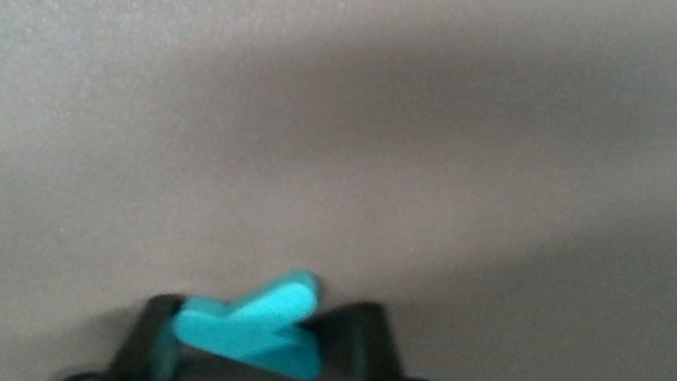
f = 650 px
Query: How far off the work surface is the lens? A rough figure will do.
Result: 0.15 m.
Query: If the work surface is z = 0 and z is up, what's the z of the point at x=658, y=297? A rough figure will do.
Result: 0.00 m.
